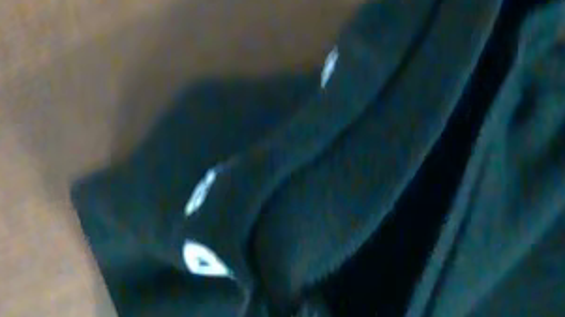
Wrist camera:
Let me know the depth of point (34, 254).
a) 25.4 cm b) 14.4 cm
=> a
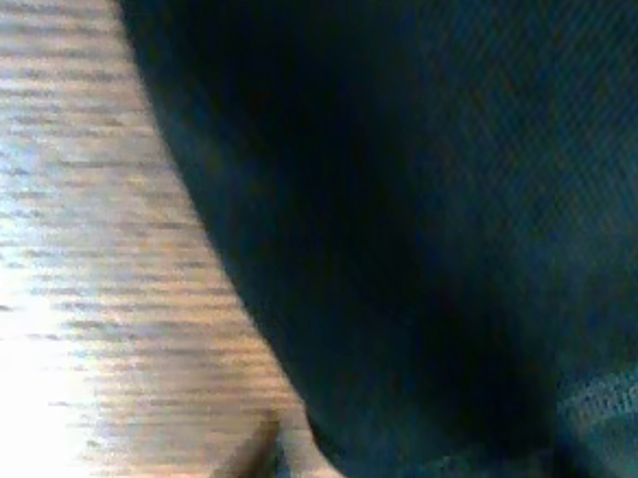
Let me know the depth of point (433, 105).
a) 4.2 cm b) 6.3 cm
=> b
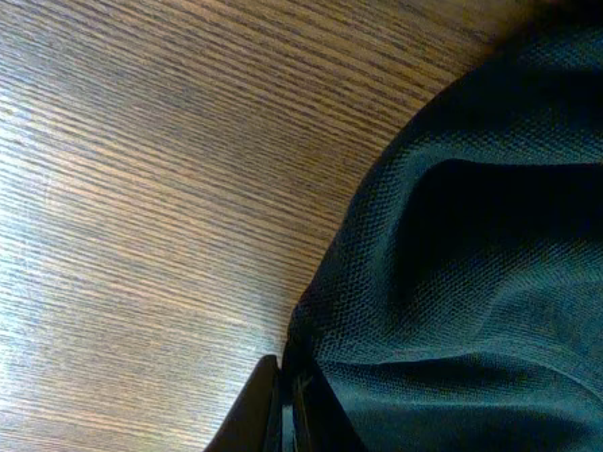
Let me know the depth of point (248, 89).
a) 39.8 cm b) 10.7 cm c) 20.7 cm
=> b
